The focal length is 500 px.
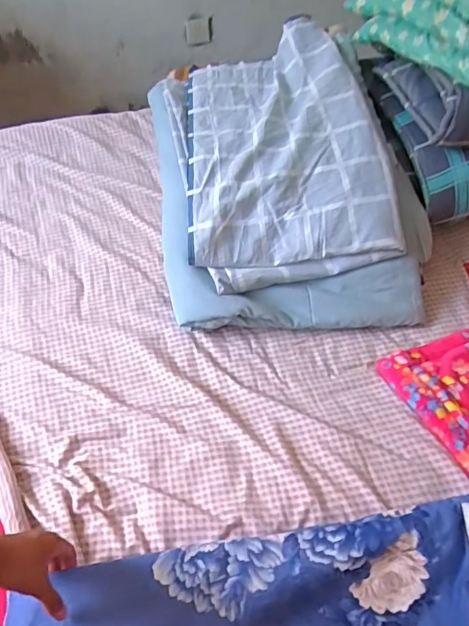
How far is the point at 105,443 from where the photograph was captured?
748 mm

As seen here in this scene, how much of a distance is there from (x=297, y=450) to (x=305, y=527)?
0.105 meters

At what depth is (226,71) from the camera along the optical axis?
1.049 m

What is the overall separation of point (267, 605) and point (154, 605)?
129mm

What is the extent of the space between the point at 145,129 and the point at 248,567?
37.31 inches

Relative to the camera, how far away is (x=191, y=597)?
0.586 meters

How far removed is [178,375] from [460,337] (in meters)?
0.467

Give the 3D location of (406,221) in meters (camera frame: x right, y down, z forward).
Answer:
(0.285, -0.152, 0.830)

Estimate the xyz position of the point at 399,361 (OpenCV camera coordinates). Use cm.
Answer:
(26.0, 7.7, 79.4)

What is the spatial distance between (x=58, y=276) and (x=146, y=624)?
60.3 cm

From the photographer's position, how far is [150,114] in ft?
3.727

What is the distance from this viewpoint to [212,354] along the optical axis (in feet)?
2.722

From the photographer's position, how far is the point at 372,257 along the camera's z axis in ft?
2.689

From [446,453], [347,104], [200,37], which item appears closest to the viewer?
[446,453]

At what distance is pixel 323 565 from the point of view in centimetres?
59.8

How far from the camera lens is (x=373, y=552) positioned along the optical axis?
0.607 meters

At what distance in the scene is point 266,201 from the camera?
82.3 centimetres

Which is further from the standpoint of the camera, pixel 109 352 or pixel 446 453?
pixel 109 352

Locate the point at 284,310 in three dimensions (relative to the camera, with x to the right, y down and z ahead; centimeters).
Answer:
(8.3, -0.4, 82.3)

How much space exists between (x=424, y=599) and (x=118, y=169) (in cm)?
93.7

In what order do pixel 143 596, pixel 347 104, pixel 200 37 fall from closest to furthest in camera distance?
pixel 143 596 < pixel 347 104 < pixel 200 37

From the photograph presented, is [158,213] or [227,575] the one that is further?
[158,213]

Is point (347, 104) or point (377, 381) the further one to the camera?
point (347, 104)
